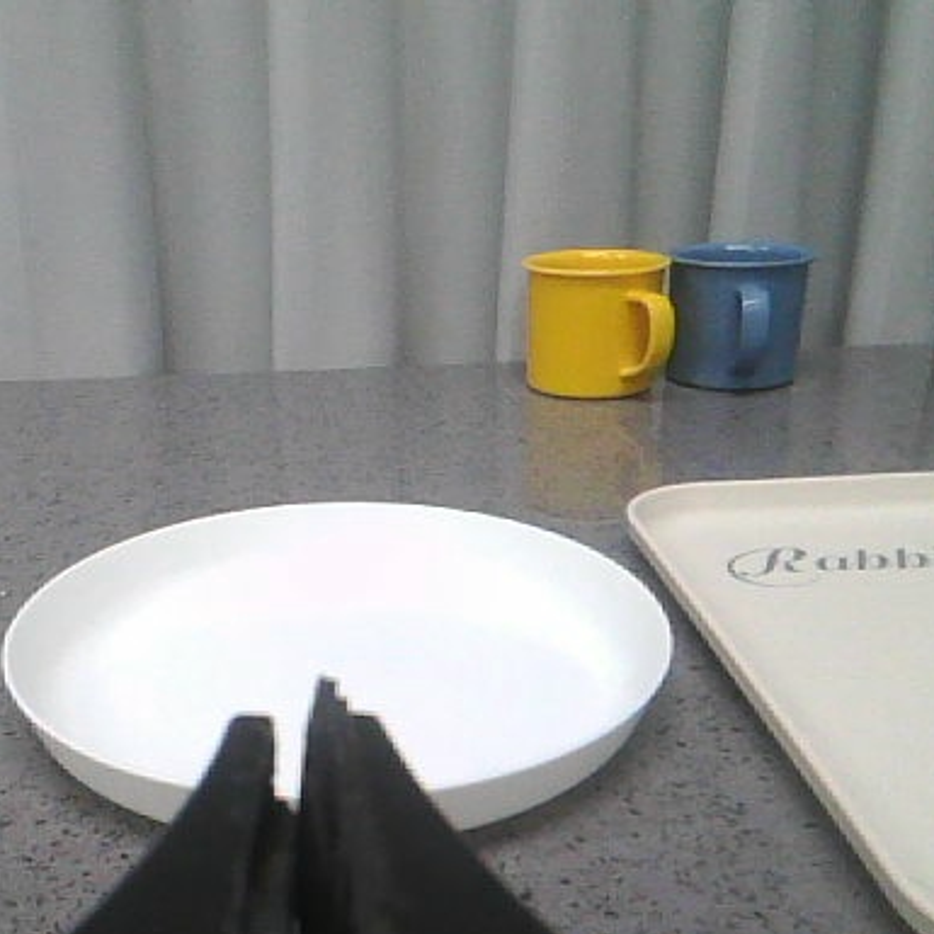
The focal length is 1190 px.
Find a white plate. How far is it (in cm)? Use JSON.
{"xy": [333, 641], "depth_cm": 36.9}
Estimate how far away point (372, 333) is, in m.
0.717
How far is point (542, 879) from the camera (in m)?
0.257
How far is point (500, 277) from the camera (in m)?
0.704
